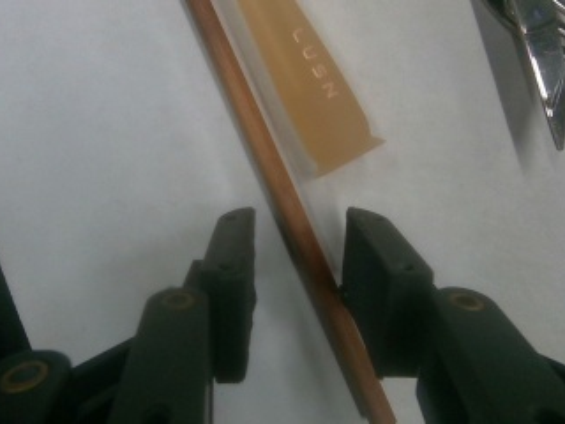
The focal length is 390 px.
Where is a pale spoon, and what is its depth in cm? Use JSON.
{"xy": [308, 87], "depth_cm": 10.0}
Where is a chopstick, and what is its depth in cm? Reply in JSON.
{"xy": [281, 204], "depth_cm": 11.4}
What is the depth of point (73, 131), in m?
0.11
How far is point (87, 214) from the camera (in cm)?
11.4
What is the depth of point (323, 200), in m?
0.12
